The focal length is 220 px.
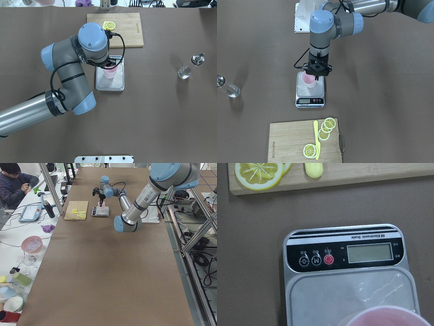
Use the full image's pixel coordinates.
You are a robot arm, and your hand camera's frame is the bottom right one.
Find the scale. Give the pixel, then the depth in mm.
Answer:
[344, 256], 263 mm

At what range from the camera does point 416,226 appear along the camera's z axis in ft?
0.99

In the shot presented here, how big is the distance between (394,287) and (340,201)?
0.421 ft

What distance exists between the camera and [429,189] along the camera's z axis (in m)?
0.31

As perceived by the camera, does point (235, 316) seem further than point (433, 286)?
No

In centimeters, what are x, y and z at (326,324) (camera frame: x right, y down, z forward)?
(0.1, 8.3, 23.2)

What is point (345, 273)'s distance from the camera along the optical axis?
0.24 m

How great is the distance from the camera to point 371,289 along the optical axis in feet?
0.80

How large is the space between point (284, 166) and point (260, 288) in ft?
0.51

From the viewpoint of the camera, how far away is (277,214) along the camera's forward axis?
286 mm

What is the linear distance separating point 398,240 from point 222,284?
0.22 meters

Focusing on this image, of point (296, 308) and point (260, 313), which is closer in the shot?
point (296, 308)

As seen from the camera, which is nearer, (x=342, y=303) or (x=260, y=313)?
(x=342, y=303)

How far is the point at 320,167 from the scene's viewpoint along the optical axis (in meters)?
0.28

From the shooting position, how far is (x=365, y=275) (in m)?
0.24

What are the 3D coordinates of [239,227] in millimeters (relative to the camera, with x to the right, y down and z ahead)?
(-109, -22, 279)

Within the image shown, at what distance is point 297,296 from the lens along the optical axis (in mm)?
236

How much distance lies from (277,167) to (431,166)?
0.20m
